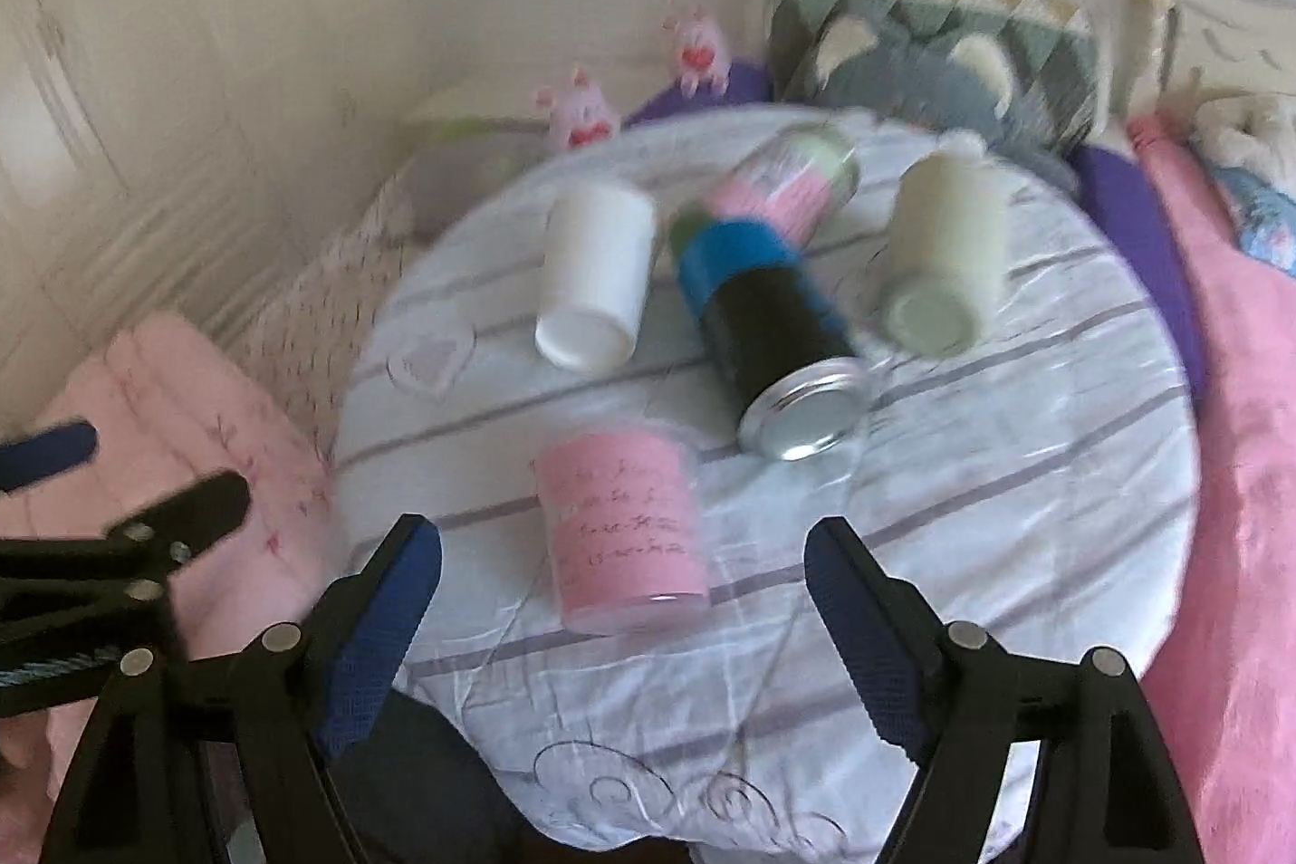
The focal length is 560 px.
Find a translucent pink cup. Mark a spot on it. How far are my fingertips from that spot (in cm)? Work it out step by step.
Where the fingertips would meet: at (623, 533), depth ~ 12.9 cm
Translucent pink cup: at (618, 492), depth ~ 19.4 cm
Ahead = object depth - fingertip depth = 19.4 - 12.9 = 6.5 cm
Right of the fingertips ~ -0.1 cm
Down from the fingertips ~ 0.3 cm
Straight-line distance = sqrt(ahead**2 + right**2 + down**2) = sqrt(6.5**2 + (-0.1)**2 + 0.3**2) = 6.5 cm
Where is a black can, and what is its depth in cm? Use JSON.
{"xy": [778, 340], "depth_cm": 22.3}
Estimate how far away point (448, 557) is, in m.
0.246
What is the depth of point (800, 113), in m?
0.487
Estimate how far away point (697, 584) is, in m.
0.184
